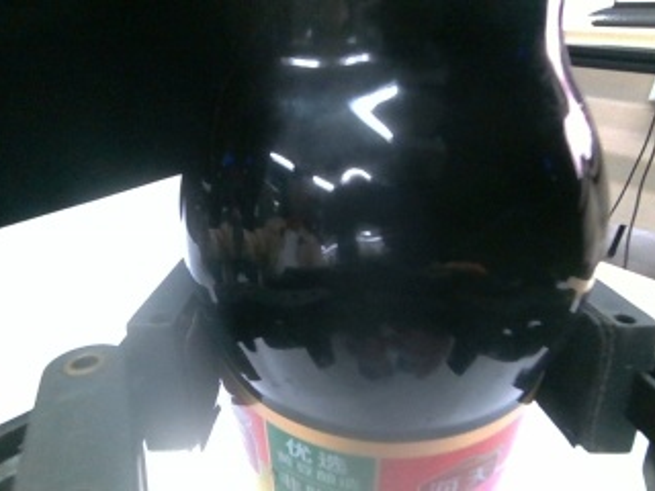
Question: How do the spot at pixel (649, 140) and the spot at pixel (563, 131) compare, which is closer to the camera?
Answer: The spot at pixel (563, 131).

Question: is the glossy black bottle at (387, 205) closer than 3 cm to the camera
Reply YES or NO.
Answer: NO.

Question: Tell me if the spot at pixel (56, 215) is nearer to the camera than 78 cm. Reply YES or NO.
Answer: YES.

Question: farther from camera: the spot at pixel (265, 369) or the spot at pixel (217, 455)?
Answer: The spot at pixel (217, 455).

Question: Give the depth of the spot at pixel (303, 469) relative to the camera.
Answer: 7.3 cm.

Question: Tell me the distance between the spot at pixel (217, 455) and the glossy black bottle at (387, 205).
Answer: 18.7 cm.

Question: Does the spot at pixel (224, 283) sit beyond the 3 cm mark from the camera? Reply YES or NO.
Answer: YES.

